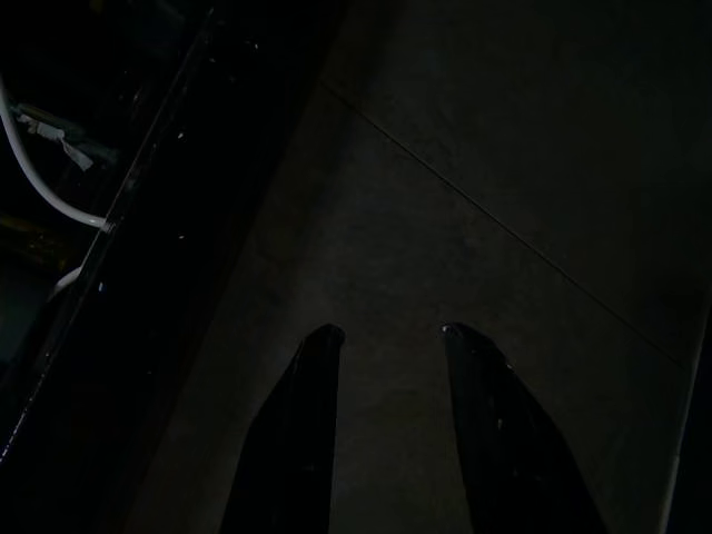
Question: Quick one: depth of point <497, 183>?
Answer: ~45.9 centimeters.

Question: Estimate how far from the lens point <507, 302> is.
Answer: ~47.1 centimeters.

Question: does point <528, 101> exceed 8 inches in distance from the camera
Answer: Yes.

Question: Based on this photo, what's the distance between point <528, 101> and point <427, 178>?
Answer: ~16.2 centimeters.

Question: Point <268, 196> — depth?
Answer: ~34.9 centimeters.

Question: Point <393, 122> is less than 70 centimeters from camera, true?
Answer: Yes.

